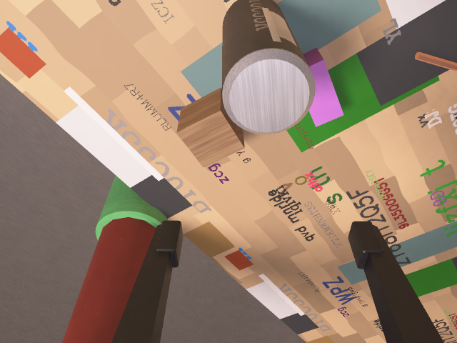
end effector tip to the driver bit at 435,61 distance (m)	0.279
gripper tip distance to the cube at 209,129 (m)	0.191
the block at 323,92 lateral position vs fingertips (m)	0.065 to the right
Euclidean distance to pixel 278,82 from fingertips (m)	0.092
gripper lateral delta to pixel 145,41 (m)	0.093 to the left
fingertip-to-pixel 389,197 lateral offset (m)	0.175 to the right
